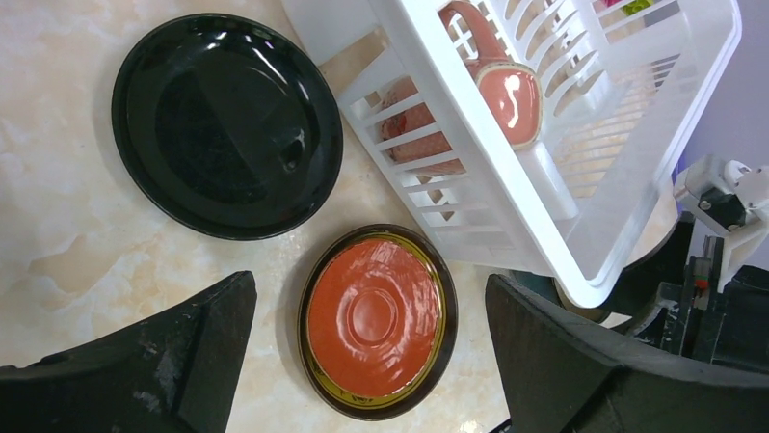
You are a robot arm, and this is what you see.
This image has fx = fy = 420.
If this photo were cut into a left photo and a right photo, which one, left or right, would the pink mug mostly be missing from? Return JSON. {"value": "left"}
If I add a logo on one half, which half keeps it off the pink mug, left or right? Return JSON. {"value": "left"}
